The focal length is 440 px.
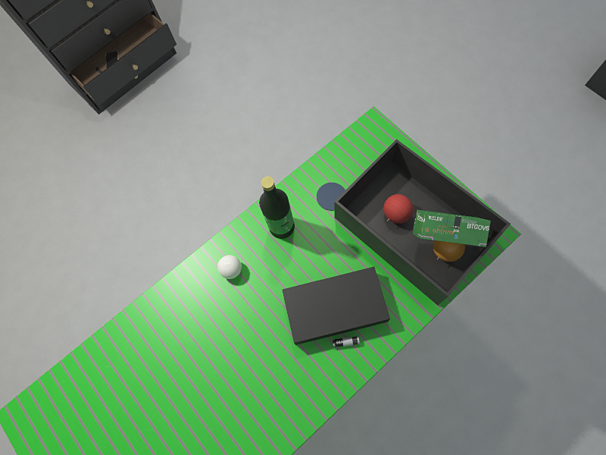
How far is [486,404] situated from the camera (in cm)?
193.3

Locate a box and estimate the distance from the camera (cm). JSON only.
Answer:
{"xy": [451, 228], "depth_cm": 108.3}

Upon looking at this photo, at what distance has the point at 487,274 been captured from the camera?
83.76 inches

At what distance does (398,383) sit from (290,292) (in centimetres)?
105.8

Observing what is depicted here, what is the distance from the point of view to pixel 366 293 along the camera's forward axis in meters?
1.18

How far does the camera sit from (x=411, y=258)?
125.4 centimetres

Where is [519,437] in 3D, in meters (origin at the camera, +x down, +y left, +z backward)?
(0.890, -0.916, -1.881)

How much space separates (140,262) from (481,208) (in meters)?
1.71

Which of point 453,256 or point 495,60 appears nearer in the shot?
point 453,256

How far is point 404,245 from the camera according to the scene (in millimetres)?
1268

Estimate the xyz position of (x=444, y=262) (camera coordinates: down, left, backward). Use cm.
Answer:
(9.7, -39.6, -124.4)

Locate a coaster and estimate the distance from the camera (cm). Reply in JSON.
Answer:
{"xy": [329, 195], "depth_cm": 133.7}

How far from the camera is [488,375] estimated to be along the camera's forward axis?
6.471ft

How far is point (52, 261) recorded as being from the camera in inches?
90.65

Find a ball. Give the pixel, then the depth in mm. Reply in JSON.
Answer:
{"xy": [229, 267], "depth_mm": 1216}

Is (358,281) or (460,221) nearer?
(460,221)

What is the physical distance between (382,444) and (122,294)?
1411mm

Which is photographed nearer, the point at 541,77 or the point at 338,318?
the point at 338,318

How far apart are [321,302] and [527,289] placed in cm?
136.5

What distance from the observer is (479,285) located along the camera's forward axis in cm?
211.1
